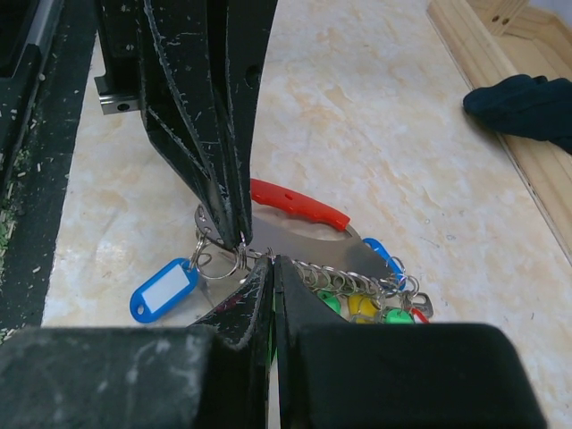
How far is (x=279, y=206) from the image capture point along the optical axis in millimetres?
269

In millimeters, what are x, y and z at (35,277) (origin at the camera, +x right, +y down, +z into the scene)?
(-158, 38, 219)

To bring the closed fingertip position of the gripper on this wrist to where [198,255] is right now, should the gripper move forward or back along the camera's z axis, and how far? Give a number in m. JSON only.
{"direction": "forward", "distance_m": 0.063}

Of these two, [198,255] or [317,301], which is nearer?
[317,301]

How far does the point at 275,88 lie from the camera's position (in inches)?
14.23

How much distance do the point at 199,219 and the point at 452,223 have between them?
0.239 m

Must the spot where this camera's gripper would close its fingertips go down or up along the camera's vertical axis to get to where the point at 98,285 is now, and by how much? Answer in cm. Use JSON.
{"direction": "down", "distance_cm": 2.1}

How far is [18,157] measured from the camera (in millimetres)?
258

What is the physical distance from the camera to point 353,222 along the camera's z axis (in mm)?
294

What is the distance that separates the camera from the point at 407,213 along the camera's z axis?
12.50 inches

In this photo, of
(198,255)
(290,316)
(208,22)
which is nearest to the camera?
(290,316)

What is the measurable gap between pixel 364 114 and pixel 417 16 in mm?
308

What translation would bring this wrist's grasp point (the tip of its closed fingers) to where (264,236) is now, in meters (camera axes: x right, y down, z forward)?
(-0.010, -0.007, 0.087)

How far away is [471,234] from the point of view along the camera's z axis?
32.5 centimetres

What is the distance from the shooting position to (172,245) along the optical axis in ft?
0.782

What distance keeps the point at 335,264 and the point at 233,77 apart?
0.464ft

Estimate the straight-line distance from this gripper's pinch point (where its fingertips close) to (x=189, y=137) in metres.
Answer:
0.075

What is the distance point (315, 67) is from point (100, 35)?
298mm

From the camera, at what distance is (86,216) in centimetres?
23.2

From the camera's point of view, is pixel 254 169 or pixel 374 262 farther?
pixel 254 169

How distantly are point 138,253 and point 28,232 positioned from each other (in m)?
0.077

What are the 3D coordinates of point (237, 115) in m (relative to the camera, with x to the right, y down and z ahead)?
(-0.021, -0.043, 0.149)

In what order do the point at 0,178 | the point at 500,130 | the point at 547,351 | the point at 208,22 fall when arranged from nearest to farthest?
the point at 208,22
the point at 0,178
the point at 547,351
the point at 500,130

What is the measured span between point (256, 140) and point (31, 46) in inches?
8.14

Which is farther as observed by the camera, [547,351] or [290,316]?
[547,351]

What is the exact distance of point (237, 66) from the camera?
13.9 centimetres

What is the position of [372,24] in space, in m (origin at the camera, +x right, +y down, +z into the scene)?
(0.124, -0.278, 0.501)
